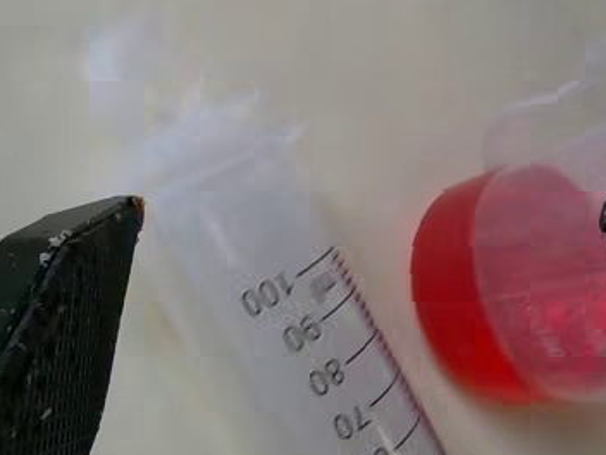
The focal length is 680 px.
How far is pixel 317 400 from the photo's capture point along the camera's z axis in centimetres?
16.2

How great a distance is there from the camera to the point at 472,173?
0.225 metres

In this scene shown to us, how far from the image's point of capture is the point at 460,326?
6.85 inches

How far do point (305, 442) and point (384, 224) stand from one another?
0.217ft

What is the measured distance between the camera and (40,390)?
0.069 m

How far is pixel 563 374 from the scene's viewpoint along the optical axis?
16.6 centimetres

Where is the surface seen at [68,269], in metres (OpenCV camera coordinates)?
(-0.026, 0.004, 0.075)

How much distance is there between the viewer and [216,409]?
15.0 cm

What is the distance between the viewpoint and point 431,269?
0.182 m

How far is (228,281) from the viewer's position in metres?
0.156

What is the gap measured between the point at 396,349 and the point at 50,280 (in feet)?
0.422

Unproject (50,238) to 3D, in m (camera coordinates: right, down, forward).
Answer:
(-0.028, 0.001, 0.075)

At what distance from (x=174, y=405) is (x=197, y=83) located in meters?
0.076

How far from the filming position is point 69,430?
0.076m

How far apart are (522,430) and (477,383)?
0.029m

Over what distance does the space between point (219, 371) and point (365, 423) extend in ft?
0.135

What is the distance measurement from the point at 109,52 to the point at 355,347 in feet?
0.308

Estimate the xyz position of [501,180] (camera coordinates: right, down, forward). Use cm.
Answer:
(5.3, -1.3, 18.1)
